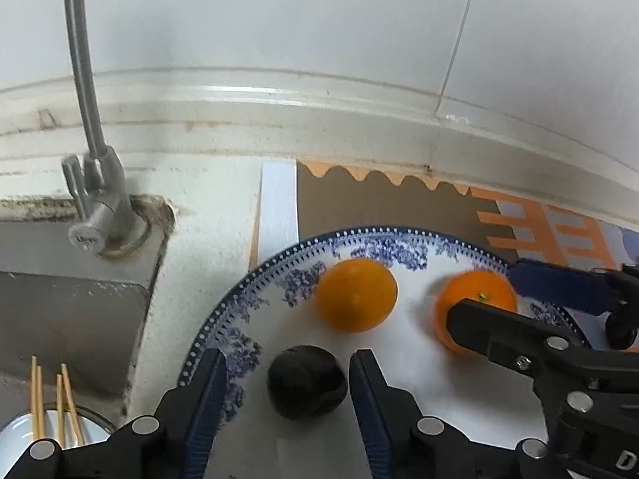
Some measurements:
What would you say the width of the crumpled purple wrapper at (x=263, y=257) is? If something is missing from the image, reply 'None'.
None

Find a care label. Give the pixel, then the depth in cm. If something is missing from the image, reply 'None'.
None

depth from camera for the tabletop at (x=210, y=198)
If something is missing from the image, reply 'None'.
21.6 centimetres.

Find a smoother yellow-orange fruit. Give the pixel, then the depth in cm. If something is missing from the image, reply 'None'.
(x=356, y=294), 14.2 centimetres

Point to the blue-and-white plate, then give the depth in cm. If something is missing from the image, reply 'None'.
(x=245, y=338), 14.2 centimetres

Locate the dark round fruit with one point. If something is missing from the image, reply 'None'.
(x=307, y=389)

